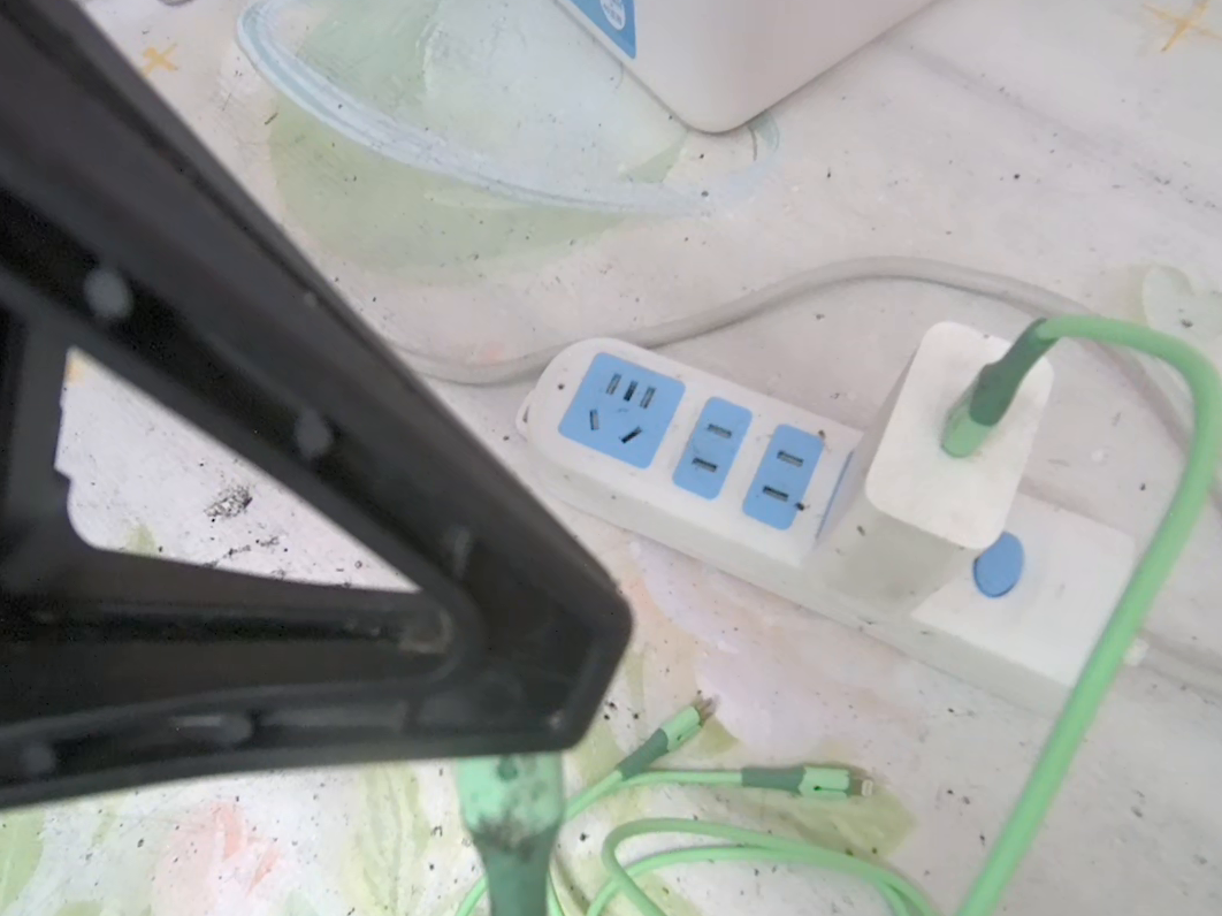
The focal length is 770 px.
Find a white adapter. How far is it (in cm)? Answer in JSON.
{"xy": [894, 536], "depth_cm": 19.0}
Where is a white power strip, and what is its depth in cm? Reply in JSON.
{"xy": [672, 450], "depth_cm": 25.5}
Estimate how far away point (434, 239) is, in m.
0.330
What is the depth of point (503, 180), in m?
0.336
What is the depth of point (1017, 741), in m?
0.242
